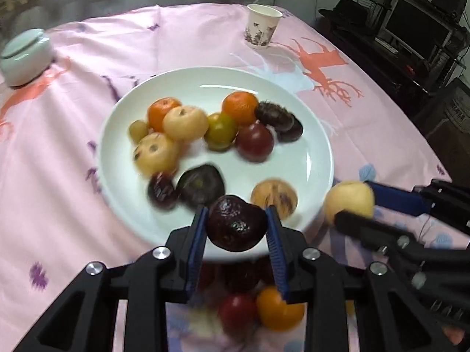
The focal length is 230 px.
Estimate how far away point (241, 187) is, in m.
0.23
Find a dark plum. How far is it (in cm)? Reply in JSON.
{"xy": [236, 228], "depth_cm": 10.7}
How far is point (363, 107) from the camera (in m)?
0.35
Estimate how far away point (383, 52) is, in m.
0.82
